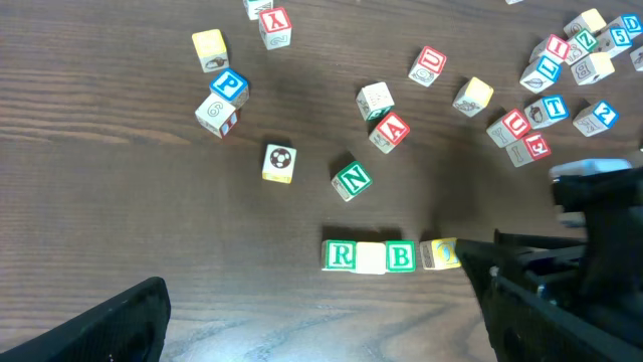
- lateral correction for the pale block at (x=275, y=26): Left
- jaw tip to the blue-bordered cube at (x=228, y=85) distance: 11.6 inches
- Up/down to aim the fingers at the pale block at (x=275, y=26) (camera frame): Up
